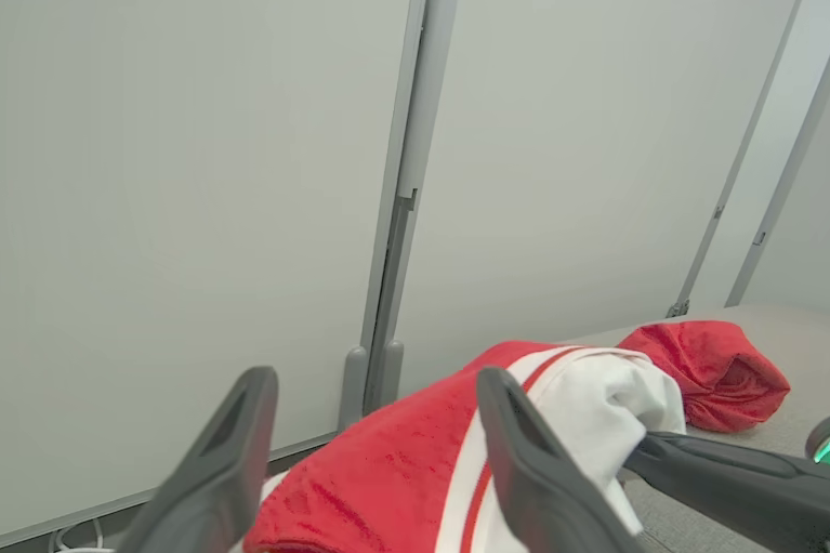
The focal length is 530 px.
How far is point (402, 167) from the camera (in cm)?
77.2
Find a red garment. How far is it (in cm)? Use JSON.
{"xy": [733, 381], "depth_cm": 50.8}
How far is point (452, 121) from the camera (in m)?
0.777
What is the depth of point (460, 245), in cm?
89.8
